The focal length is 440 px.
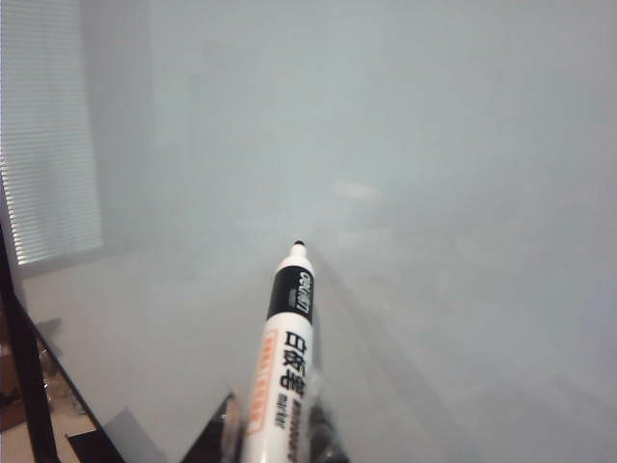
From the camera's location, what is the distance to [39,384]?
86.7 centimetres

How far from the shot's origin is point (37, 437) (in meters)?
0.901

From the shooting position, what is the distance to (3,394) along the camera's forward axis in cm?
122.2
